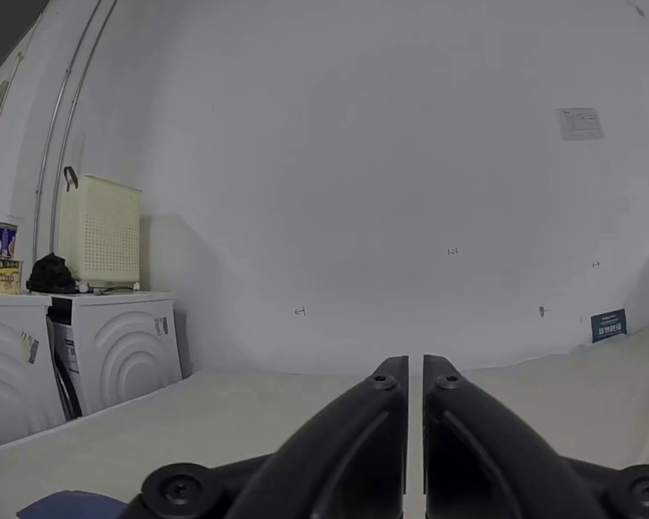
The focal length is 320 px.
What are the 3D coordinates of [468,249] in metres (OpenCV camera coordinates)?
(0.556, -0.032, 1.174)

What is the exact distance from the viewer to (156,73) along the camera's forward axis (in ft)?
5.880

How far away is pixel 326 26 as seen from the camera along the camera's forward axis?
142.6 centimetres

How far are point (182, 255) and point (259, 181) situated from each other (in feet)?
1.822

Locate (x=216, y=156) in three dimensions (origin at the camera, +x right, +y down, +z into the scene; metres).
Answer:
(-0.568, -0.493, 1.561)

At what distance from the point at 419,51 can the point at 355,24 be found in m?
0.397

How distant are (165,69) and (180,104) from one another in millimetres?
384

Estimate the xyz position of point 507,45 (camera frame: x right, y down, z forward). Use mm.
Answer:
(821, -1020, 1136)

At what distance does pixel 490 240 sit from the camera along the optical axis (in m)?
1.150

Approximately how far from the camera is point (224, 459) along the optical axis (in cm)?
62.4

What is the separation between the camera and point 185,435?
72.4cm

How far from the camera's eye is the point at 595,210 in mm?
1004

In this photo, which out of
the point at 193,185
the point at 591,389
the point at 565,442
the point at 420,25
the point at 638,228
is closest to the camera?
the point at 565,442

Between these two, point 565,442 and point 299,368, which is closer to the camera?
point 565,442

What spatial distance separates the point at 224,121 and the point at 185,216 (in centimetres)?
52.0

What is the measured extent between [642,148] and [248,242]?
1908 millimetres

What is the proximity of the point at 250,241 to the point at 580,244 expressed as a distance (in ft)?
4.678

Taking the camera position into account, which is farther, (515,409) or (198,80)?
(198,80)

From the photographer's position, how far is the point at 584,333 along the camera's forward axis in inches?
39.55

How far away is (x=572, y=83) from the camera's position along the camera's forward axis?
103.2 cm

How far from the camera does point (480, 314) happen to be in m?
1.149

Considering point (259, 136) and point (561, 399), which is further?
point (259, 136)

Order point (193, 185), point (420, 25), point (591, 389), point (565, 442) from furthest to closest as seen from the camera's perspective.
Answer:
point (193, 185), point (420, 25), point (591, 389), point (565, 442)
